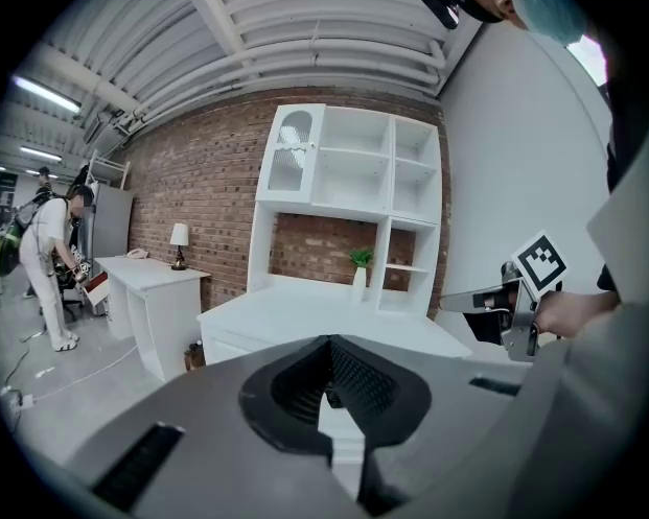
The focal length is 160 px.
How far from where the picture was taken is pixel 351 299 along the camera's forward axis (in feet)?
3.164

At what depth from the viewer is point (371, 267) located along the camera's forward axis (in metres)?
1.039

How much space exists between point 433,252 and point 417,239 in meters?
0.214

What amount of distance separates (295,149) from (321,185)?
281 millimetres

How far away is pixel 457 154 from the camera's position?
90.1 centimetres

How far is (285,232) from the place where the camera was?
1108 mm

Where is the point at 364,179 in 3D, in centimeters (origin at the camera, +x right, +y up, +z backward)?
(26.8, 54.5, -98.3)

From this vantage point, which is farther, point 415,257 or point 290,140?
point 415,257

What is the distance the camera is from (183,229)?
3.416ft

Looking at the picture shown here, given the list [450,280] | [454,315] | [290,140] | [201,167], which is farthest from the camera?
[201,167]

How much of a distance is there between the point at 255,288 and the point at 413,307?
966 millimetres

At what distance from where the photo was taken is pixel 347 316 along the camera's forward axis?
0.715 metres

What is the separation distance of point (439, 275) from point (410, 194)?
0.647 m

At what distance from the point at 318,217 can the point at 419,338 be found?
92.7 centimetres

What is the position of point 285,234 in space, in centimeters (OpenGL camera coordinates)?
(-27.7, 18.0, -110.9)

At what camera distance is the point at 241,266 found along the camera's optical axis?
45.74 inches

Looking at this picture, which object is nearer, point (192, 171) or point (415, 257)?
point (415, 257)

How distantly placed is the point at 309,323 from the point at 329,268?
532 mm

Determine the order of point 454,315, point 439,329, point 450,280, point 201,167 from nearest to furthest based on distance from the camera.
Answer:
point 439,329
point 454,315
point 450,280
point 201,167

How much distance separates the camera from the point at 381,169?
0.864 meters

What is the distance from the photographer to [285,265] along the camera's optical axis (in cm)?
112.1

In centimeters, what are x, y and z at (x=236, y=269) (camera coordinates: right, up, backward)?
(-69.8, -8.4, -116.6)

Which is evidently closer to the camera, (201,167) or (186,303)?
(186,303)
